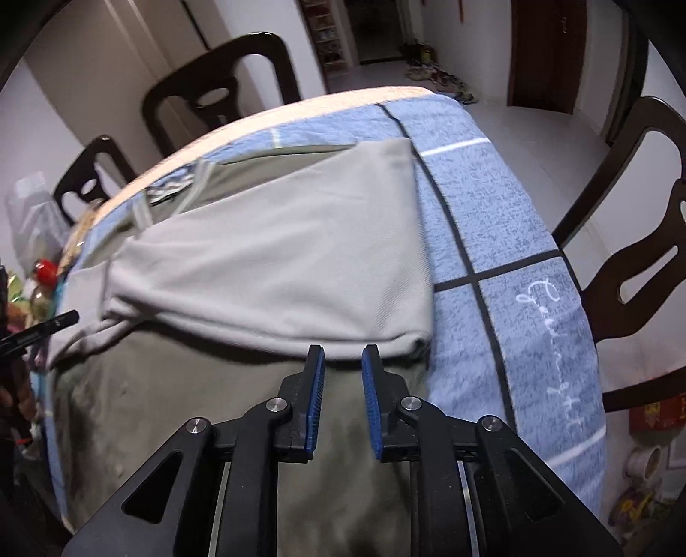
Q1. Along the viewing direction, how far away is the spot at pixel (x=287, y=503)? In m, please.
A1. around 0.133 metres

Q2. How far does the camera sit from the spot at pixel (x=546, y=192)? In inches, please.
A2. around 41.6 inches

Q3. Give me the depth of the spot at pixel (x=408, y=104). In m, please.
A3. around 0.290 metres

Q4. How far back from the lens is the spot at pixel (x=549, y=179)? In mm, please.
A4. around 1088 millimetres

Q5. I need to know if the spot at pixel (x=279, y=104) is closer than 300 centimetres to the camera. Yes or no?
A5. yes

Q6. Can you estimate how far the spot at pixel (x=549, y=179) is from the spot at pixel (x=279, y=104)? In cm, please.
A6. around 182.0 centimetres

